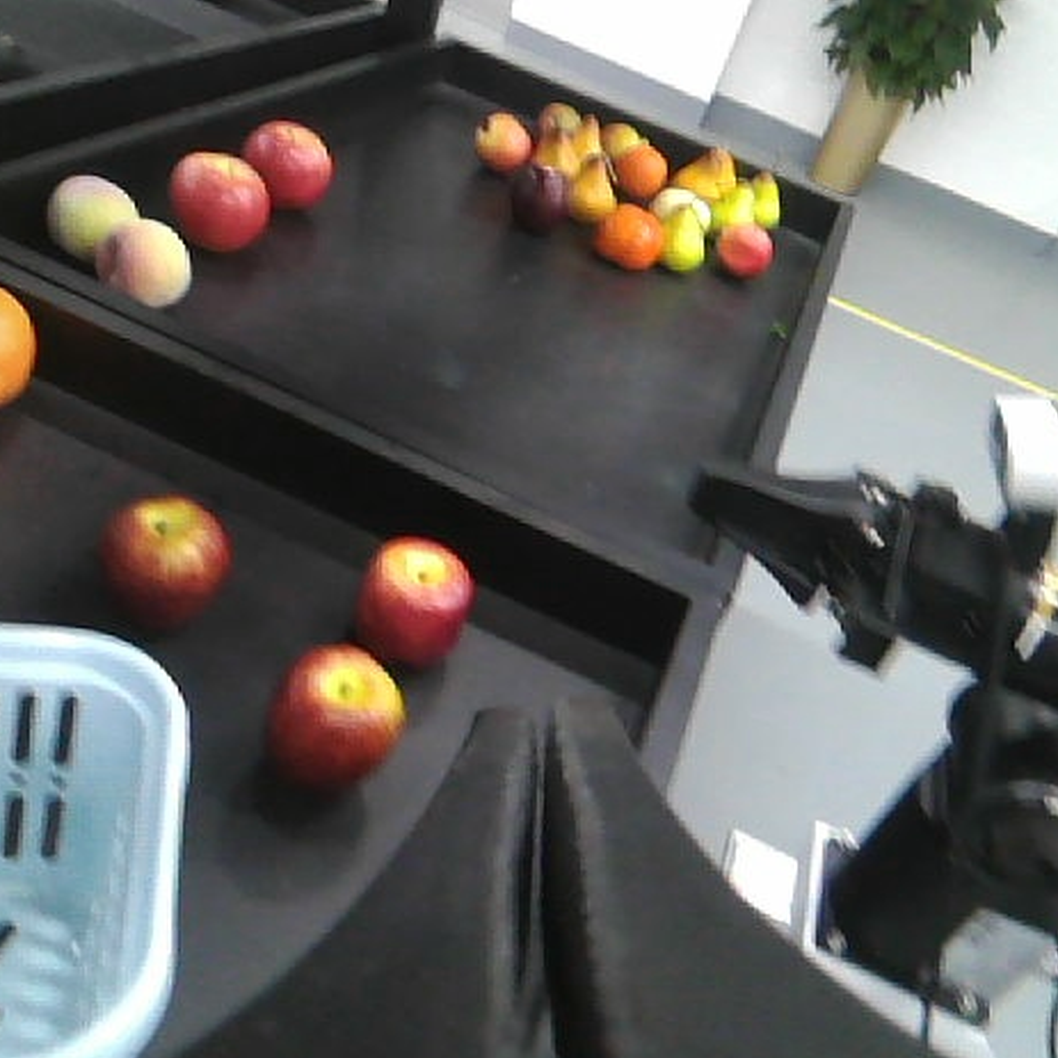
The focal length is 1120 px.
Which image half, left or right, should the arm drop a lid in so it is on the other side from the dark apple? Right.
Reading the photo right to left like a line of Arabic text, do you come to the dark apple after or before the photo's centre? After.
